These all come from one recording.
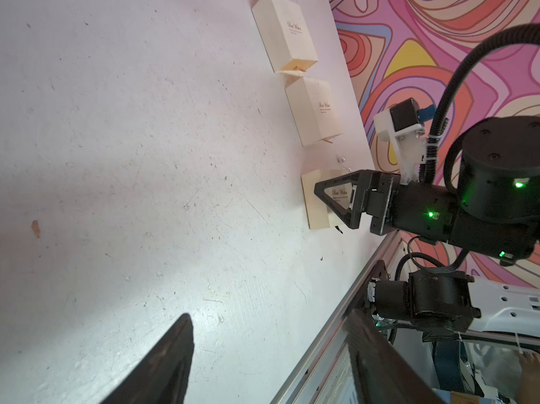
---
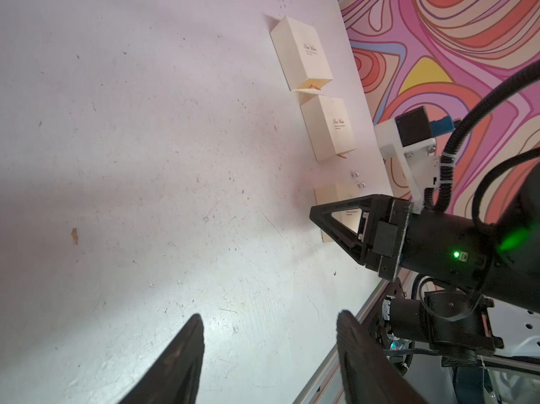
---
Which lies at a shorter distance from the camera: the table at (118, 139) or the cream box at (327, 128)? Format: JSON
{"estimate": "table"}
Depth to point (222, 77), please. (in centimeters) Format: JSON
{"estimate_cm": 26.1}
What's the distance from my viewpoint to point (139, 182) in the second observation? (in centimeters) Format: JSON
{"estimate_cm": 17.8}
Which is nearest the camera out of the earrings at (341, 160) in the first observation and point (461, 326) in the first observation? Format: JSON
{"estimate": "point (461, 326) in the first observation"}
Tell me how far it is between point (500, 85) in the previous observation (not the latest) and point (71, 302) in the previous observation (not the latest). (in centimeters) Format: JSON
{"estimate_cm": 75.3}
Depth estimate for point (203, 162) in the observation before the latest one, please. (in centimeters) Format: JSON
{"estimate_cm": 21.9}
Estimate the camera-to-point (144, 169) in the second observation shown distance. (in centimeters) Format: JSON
{"estimate_cm": 18.3}
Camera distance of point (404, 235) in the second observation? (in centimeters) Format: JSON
{"estimate_cm": 19.7}
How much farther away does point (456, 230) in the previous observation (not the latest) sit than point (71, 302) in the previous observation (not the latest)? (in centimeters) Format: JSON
{"estimate_cm": 9.6}
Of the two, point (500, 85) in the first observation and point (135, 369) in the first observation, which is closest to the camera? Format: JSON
{"estimate": "point (135, 369) in the first observation"}
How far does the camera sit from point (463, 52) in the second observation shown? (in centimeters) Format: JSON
{"estimate_cm": 51.7}
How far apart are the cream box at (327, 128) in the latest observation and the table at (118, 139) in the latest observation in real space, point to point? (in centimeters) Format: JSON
{"estimate_cm": 27.8}
